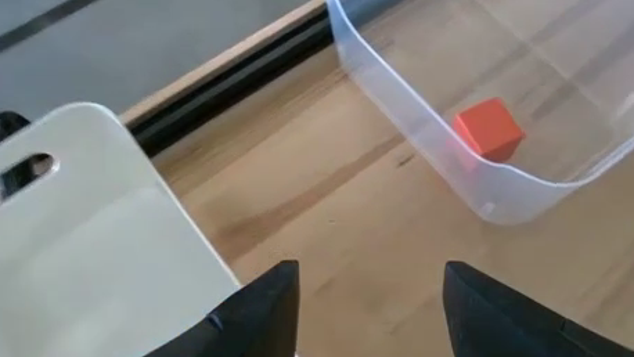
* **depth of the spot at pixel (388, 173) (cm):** 29.1
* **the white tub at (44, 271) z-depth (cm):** 27.5
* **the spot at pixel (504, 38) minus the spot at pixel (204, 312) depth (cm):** 7.2
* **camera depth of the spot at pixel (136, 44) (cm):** 154.5
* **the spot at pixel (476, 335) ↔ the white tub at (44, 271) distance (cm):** 27.4
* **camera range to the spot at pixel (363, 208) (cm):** 28.1
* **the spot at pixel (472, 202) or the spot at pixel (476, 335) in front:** spot at pixel (476, 335)
